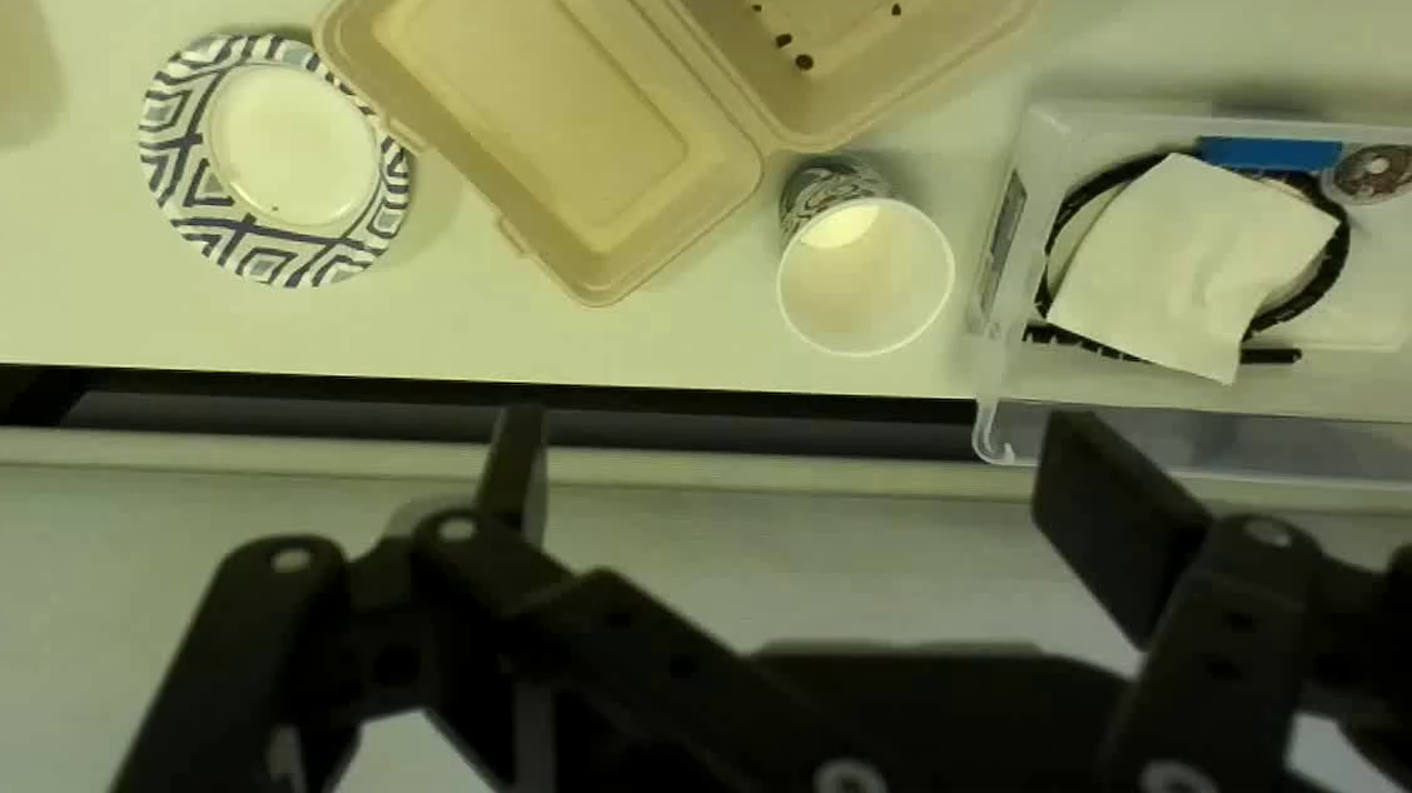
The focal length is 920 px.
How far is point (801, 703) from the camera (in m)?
0.08
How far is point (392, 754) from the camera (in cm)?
49.3
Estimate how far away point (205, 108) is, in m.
0.52
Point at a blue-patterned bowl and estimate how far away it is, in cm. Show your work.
Location: (279, 253)
Opposite edges: (189, 241), (347, 86)
Span in pixels = sqrt((347 - 189)^2 + (241 - 86)^2) = 221 px
True span: about 13.3 cm
Depth = focal length * true span / span in pixels = 920 * 13.3 / 221 = 55.4 cm
